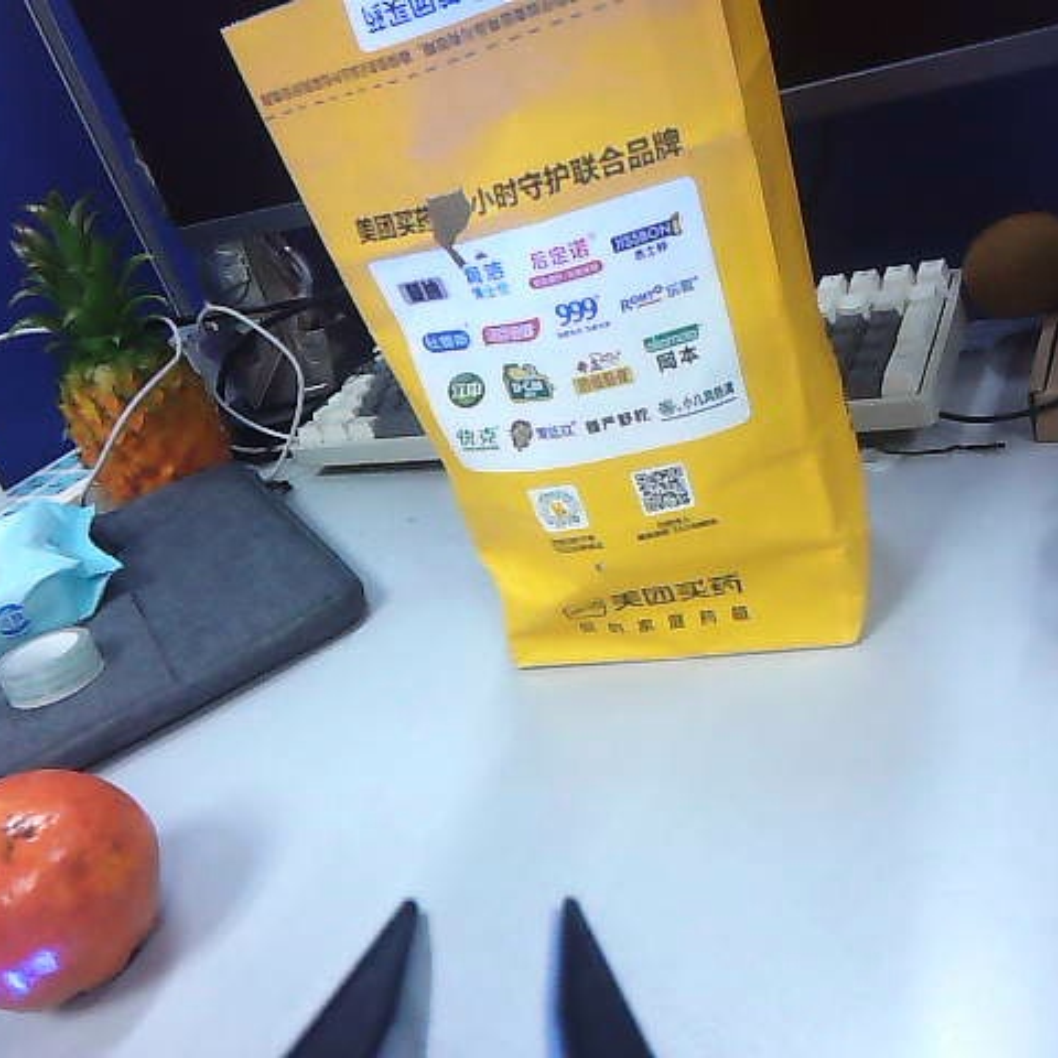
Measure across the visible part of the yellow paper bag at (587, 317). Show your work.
True span ≈ 15.1 cm
Opposite edges: (390, 361), (810, 269)
Span in the image = √((810 − 390)² + (361 − 269)²) = 430 px
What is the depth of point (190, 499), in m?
0.683
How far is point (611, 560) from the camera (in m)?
0.383
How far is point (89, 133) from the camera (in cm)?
80.7
